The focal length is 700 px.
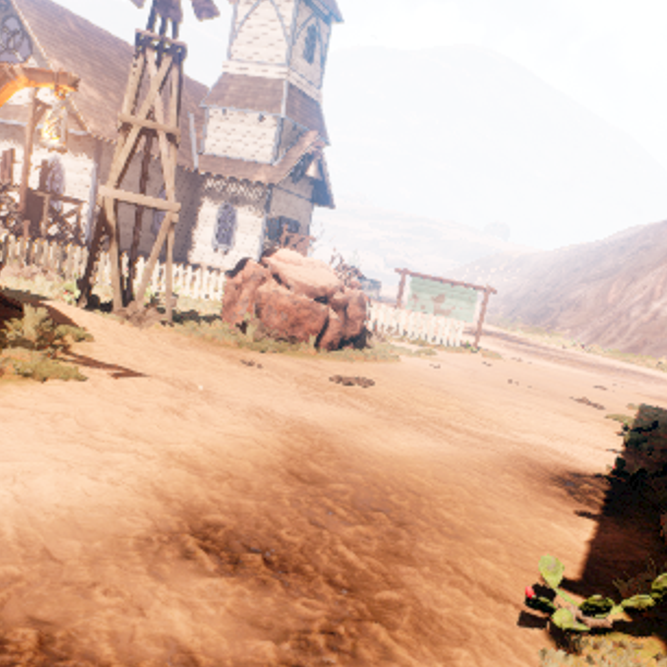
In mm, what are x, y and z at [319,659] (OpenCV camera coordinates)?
(-58, 1528, 3141)

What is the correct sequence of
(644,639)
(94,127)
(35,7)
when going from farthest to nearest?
(35,7)
(94,127)
(644,639)

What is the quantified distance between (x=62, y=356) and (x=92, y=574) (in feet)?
20.8

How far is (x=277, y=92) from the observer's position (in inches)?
1291

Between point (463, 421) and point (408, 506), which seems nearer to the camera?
point (408, 506)

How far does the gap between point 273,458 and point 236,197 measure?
28381mm

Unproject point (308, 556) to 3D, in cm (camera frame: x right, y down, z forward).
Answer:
(-14, 142, 430)

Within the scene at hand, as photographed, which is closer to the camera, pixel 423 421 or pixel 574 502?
pixel 574 502

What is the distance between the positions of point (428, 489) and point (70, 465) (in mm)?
2950

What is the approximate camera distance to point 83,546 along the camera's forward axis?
399 cm

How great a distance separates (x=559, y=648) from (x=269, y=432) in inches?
168

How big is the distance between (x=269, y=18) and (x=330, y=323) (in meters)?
22.7

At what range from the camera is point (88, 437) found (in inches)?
240

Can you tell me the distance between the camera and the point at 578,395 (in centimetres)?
1642

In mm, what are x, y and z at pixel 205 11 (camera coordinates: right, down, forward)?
(-2245, -5874, 14093)

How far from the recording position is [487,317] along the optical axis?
65712 millimetres

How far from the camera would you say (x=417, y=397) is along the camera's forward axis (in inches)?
452

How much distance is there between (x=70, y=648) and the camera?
2.99 metres

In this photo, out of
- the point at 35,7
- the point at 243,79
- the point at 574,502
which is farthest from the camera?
the point at 243,79

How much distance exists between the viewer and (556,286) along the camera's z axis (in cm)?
6632

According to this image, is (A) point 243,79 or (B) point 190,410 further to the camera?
(A) point 243,79

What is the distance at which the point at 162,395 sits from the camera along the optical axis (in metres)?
8.27

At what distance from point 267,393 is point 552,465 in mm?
3894
